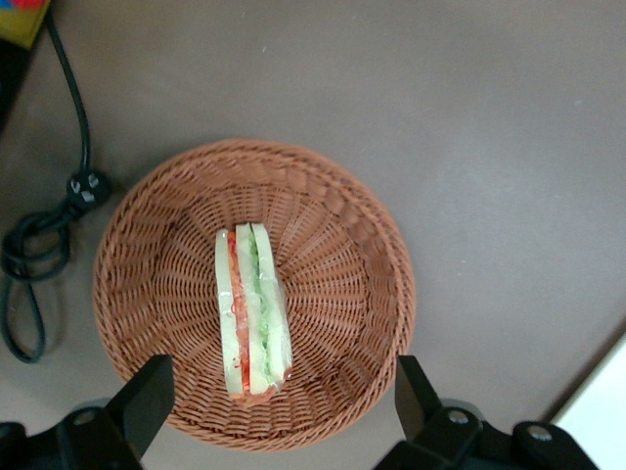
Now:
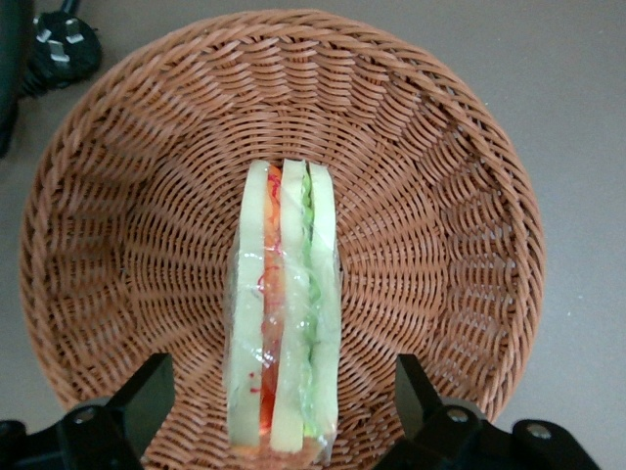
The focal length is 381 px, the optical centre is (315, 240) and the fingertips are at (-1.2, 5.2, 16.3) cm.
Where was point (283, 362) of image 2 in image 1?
[250, 349]
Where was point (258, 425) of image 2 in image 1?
[242, 383]
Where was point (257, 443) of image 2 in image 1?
[242, 392]
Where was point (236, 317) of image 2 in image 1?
[222, 330]
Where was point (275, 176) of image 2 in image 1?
[232, 239]
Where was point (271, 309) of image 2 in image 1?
[240, 322]
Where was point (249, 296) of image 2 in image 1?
[226, 317]
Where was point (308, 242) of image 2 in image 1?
[257, 277]
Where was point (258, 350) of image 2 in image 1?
[236, 345]
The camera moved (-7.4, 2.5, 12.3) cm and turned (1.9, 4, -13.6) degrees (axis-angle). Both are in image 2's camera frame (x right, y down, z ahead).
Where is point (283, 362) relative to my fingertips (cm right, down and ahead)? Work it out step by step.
Same point in image 1: (250, 349)
Lens distortion: small
Corrected for the turn = (250, 349) rotated by (-1.9, -4, 13.6) degrees = (196, 343)
Parallax in x = 196 − 283 = -87 px
Pixels from centre = 196 − 315 = -119 px
Depth = (focal length × move right − pixels from centre × move ahead) / parallax = (381 × (-7.4) − (-119) × 12.3) / (-87) = (-2819.4 − (-1463.7)) / (-87) = -1355.7 / (-87) = 15.6 cm
Right of the camera = (x − centre x) × depth / focal length = (283 − 315) × 15.6 / 381 = -1.3 cm
Down from the camera = (y − centre y) × depth / focal length = (362 − 240) × 15.6 / 381 = 5.0 cm
Offset = (right, down, depth) − fingertips = (-1.3, 5.0, 15.6) − (-1.2, 5.2, 16.3) = (-0.1, -0.2, -0.7) cm
Between the fingers? yes
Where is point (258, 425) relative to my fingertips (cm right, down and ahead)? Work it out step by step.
Same point in image 1: (242, 383)
Lens distortion: small
Corrected for the turn = (242, 383) rotated by (-1.9, -4, 13.6) degrees = (179, 375)
Parallax in x = 179 − 258 = -79 px
Pixels from centre = 179 − 315 = -136 px
Depth = (focal length × move right − pixels from centre × move ahead) / parallax = (381 × (-7.4) − (-136) × 12.3) / (-79) = (-2819.4 − (-1672.8)) / (-79) = -1146.6 / (-79) = 14.5 cm
Right of the camera = (x − centre x) × depth / focal length = (258 − 315) × 14.5 / 381 = -2.2 cm
Down from the camera = (y − centre y) × depth / focal length = (425 − 240) × 14.5 / 381 = 7.0 cm
Offset = (right, down, depth) − fingertips = (-2.2, 7.0, 14.5) − (-1.2, 5.2, 16.3) = (-1.0, 1.8, -1.8) cm
Between the fingers? maybe
